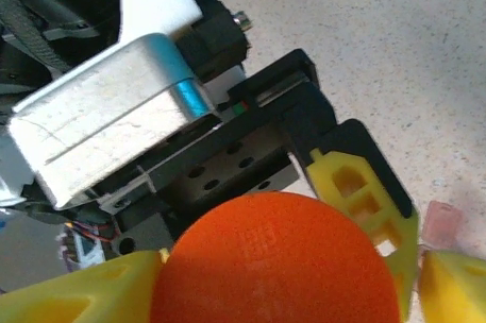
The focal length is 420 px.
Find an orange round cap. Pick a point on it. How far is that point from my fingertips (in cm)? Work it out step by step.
Where the fingertips would meet: at (292, 271), depth ≈ 9.3 cm
Orange round cap: at (274, 282), depth ≈ 7.9 cm
Ahead = object depth - fingertip depth = 7.9 - 9.3 = -1.4 cm
Right of the fingertips ≈ -0.4 cm
Down from the fingertips ≈ -0.3 cm
Total distance = √(ahead² + right² + down²) = √((-1.4)² + (-0.4)² + (-0.3)²) = 1.5 cm
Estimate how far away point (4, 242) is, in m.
0.63
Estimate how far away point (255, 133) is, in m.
0.15
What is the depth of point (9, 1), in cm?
14.1
